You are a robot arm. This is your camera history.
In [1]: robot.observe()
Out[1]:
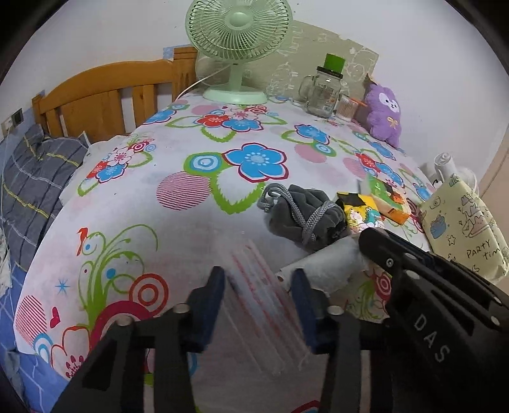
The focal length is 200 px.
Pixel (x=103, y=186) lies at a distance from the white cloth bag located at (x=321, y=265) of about 23.4 centimetres.
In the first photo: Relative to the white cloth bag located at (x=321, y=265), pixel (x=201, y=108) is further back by 23.1 centimetres.
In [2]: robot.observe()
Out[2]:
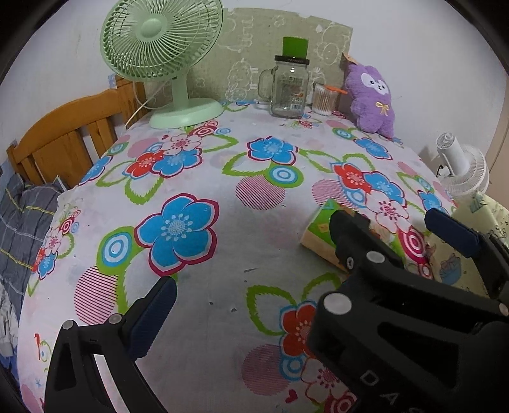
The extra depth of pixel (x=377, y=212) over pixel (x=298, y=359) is 9.6 centimetres.
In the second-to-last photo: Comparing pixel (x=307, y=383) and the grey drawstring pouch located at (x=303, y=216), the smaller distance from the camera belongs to pixel (x=307, y=383).
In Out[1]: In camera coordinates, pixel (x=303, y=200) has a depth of 15.6 centimetres.
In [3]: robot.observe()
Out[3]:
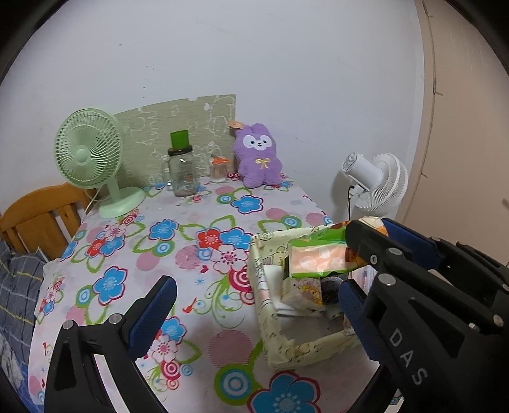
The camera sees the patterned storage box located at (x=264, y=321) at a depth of 17.0 centimetres.
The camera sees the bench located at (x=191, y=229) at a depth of 42.6 centimetres.
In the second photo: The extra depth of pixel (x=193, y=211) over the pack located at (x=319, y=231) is 4.1 centimetres.
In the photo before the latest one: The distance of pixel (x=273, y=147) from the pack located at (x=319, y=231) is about 18.2 centimetres.
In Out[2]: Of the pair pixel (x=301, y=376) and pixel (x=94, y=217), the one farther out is pixel (x=94, y=217).
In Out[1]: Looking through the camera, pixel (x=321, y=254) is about 13.4 centimetres away.
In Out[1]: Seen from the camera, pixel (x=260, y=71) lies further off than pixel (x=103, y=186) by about 31.0 centimetres.
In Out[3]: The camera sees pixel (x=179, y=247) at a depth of 37.7 centimetres.
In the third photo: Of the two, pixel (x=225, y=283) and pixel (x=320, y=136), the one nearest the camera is pixel (x=225, y=283).
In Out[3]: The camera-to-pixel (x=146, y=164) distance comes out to 59.1 centimetres.
